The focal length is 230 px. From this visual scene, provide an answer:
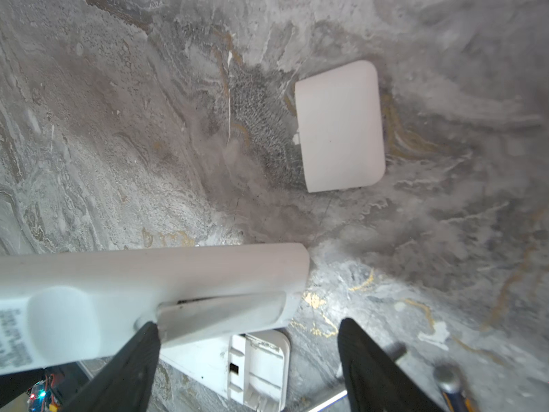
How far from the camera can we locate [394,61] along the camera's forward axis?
0.111 metres

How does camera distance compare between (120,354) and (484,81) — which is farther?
(484,81)

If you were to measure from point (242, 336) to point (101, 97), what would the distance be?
21.4cm

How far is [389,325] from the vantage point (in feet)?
0.426

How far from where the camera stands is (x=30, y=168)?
243mm

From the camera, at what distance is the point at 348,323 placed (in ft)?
0.308

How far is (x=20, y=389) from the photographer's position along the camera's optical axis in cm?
24.0

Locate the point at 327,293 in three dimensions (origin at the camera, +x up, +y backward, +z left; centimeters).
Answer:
(-4.7, -13.9, -3.0)

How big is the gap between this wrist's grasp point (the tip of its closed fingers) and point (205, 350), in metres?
0.084

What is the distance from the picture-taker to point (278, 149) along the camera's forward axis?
0.136 m

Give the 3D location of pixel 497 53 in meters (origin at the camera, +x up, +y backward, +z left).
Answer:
(0.056, -0.100, -0.086)

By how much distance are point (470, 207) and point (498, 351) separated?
0.062 metres

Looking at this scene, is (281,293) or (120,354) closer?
(120,354)

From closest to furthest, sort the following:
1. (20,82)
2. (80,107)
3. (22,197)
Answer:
(80,107), (20,82), (22,197)

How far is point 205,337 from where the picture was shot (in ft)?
0.340

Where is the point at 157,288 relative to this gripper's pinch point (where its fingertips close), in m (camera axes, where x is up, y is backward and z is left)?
(0.018, 0.008, 0.033)

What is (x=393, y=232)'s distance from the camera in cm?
12.2

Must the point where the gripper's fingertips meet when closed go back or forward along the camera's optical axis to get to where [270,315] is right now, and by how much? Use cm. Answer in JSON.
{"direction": "forward", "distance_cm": 2.1}

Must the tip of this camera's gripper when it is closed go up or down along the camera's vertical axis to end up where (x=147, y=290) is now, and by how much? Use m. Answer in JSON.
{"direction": "up", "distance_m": 0.018}

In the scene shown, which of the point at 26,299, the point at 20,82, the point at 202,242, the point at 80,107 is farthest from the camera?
the point at 20,82

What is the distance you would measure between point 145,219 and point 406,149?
0.187m

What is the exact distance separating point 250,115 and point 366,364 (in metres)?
0.124

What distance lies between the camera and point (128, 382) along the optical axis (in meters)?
0.064

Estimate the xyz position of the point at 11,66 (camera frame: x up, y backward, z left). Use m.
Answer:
(0.151, -0.227, 0.303)

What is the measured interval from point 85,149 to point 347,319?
25.1cm

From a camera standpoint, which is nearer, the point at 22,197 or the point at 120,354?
the point at 120,354
